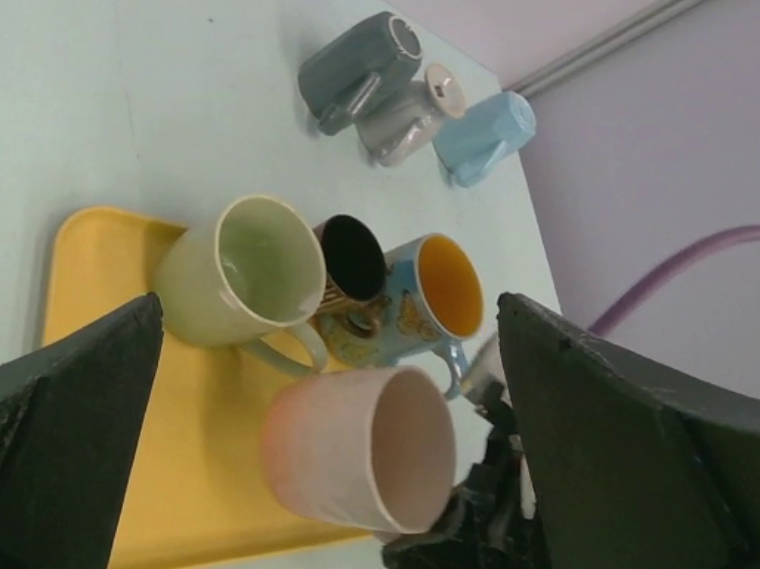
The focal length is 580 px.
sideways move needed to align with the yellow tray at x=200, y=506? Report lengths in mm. left by 83 millimetres
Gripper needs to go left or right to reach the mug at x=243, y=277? left
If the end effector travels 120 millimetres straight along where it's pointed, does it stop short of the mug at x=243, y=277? yes
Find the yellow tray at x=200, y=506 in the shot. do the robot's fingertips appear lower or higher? higher
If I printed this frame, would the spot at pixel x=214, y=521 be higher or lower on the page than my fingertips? lower
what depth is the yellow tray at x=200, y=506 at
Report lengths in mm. 365 millimetres
